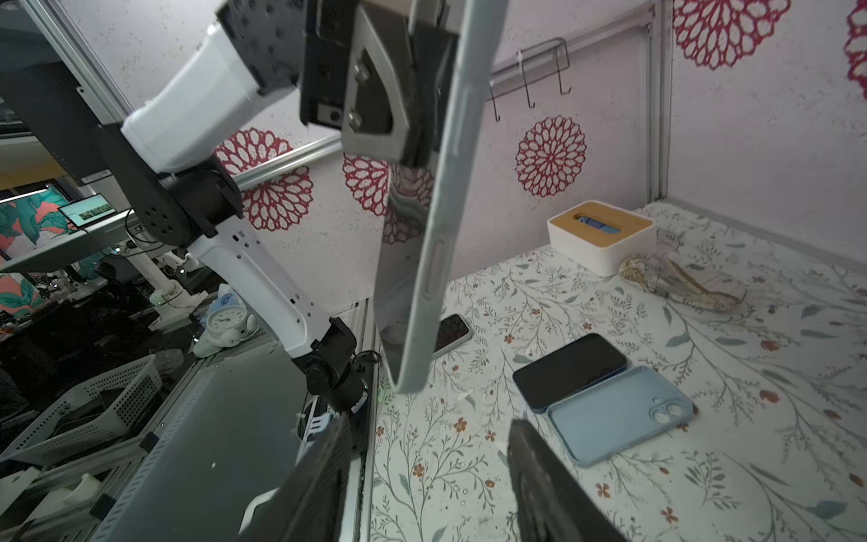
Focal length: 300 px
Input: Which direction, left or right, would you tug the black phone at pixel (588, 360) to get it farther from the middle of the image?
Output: right
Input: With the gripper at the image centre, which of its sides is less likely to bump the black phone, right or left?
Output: left
